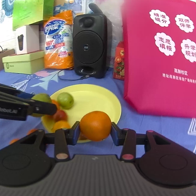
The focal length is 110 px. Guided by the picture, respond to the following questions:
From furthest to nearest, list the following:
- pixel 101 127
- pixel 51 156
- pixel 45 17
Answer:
pixel 45 17 → pixel 51 156 → pixel 101 127

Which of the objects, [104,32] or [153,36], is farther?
[104,32]

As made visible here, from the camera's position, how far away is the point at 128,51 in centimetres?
23.9

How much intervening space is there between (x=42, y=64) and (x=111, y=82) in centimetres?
34.5

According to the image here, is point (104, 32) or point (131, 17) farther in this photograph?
point (104, 32)

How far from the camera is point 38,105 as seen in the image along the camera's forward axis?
0.12 meters

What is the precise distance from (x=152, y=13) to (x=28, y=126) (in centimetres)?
46.1

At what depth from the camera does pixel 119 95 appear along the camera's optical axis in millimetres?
310

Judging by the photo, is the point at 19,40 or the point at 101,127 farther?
the point at 19,40

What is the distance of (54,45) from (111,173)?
499mm

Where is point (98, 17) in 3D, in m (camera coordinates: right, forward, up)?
(0.005, 0.291, 0.258)

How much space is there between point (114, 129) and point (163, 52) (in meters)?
0.25

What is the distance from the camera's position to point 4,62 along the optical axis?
1.472ft

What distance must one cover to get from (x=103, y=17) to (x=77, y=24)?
0.306ft

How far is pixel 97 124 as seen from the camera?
0.12 meters

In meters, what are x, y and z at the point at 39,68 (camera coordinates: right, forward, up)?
(-0.273, 0.464, 0.138)

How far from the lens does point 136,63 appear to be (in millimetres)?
238

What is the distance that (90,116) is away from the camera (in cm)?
12.5

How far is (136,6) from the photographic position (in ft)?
0.80

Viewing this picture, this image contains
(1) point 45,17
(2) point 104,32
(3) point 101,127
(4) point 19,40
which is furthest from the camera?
(4) point 19,40

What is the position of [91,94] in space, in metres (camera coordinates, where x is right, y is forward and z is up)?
(-0.018, 0.316, 0.010)

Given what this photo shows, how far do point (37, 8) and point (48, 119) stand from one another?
48.9 cm

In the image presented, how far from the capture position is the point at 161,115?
24.7 cm
